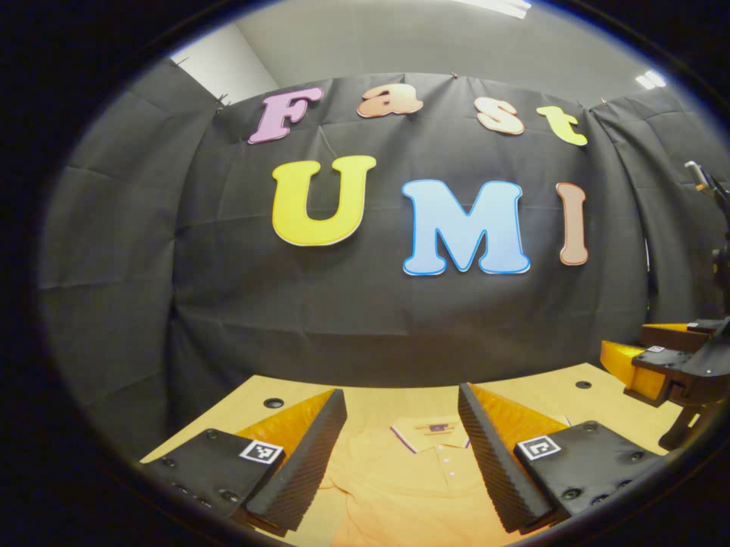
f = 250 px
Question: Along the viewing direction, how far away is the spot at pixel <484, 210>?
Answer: 627 mm

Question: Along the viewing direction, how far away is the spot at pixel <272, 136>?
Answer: 765 mm

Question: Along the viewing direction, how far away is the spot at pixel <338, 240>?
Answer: 694 mm

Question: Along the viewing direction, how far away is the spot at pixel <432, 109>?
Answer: 657 mm

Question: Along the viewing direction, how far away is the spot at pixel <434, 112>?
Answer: 657 mm

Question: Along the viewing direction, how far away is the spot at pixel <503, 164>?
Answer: 617 mm

